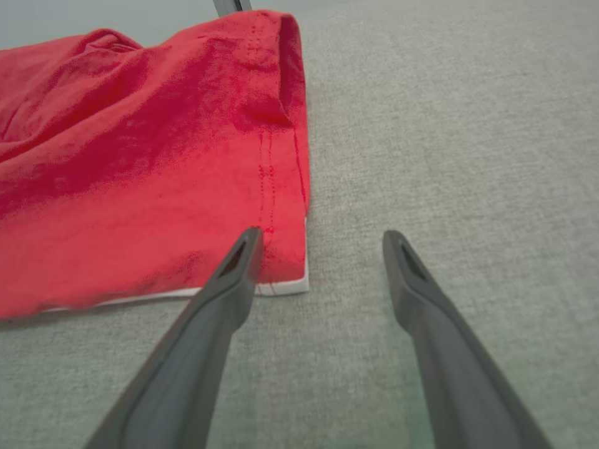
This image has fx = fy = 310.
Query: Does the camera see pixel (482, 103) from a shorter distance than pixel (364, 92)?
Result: Yes.
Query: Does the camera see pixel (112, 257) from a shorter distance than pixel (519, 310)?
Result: No.
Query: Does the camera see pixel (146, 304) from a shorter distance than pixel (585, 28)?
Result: Yes.
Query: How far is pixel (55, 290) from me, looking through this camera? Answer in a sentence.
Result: The camera depth at pixel (55, 290) is 12.3 cm.
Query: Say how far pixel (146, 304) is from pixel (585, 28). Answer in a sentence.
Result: The distance from pixel (146, 304) to pixel (585, 28) is 30.1 cm.
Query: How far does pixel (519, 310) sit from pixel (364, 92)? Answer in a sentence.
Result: In the real scene, pixel (364, 92) and pixel (519, 310) are separated by 13.6 cm, point to point.
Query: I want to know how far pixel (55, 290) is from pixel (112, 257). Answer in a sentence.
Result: Going straight from pixel (55, 290) to pixel (112, 257) covers 2.4 cm.
